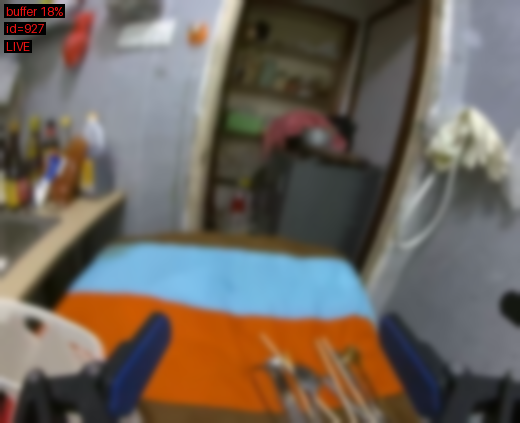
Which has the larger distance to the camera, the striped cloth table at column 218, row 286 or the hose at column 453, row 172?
the hose
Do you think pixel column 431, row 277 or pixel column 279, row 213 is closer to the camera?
Pretty sure it's pixel column 431, row 277.
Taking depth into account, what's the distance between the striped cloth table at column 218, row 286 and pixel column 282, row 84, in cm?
Best guess: 187.3 centimeters.
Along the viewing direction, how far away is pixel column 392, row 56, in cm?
Estimated at 114.9 centimeters.
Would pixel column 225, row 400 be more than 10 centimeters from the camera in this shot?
Yes
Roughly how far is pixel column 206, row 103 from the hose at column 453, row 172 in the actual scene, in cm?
Looks like 76.6 centimeters.
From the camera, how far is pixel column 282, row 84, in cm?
It's 184.3 centimeters away.
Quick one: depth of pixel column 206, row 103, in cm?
It's 67.5 centimeters away.
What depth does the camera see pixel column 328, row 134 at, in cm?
The depth is 138.6 centimeters.
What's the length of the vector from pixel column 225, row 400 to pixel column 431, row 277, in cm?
The distance is about 82.9 centimeters.
